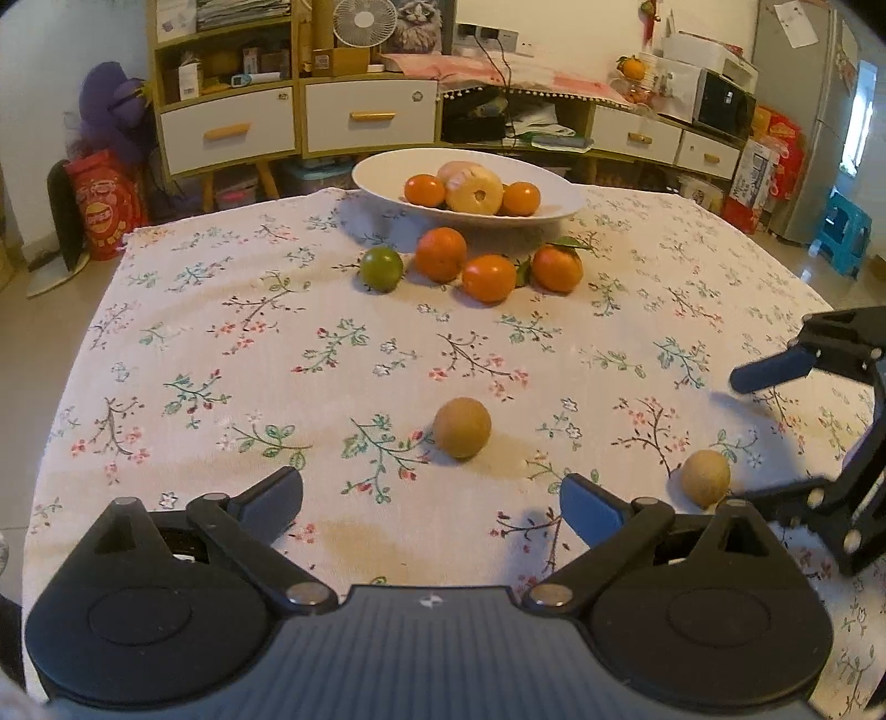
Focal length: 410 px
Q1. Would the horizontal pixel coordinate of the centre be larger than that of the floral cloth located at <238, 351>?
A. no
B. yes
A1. B. yes

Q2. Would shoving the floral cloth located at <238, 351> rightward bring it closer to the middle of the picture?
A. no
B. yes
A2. B. yes

